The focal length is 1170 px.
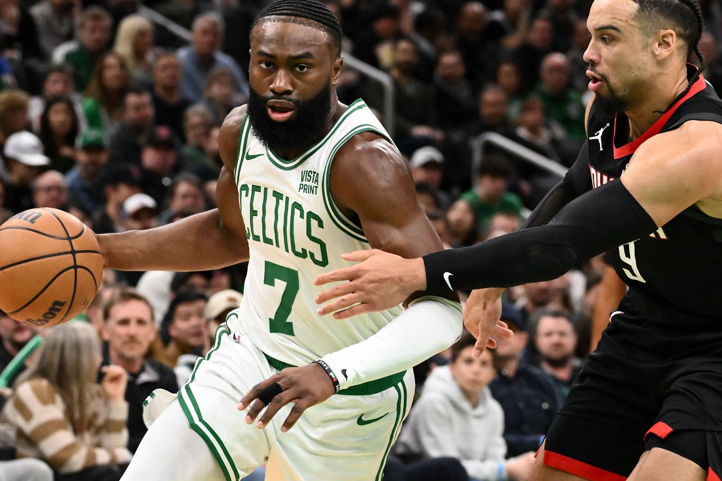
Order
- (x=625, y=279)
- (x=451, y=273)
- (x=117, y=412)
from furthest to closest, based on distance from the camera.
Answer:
(x=117, y=412) → (x=625, y=279) → (x=451, y=273)

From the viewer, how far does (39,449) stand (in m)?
6.11

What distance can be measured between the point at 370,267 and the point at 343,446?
3.20ft

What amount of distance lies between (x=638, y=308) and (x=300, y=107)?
1.34m

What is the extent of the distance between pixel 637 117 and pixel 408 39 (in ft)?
28.6

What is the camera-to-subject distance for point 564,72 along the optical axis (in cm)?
1251

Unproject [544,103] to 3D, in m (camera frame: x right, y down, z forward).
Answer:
(2.00, -1.49, 12.68)

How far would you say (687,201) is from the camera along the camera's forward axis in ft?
11.3

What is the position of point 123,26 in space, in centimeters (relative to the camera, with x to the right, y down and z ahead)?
(-223, -202, 1093)

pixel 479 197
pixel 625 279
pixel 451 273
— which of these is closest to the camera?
pixel 451 273

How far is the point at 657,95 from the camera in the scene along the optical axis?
3.73m

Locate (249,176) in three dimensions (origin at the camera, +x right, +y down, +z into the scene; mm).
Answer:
(-404, -233, 4209)

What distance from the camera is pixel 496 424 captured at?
7077mm

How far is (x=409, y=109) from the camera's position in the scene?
39.0ft

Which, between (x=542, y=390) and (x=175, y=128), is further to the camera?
(x=175, y=128)

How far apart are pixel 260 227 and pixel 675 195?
1472 millimetres

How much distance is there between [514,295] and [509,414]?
2.34m

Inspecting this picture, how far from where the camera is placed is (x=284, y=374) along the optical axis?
336 centimetres

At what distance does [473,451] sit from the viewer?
6.97 m

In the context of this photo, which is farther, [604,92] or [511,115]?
[511,115]

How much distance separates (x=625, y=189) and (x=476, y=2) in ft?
35.2

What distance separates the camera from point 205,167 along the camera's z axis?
9777mm

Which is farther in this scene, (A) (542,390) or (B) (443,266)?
(A) (542,390)
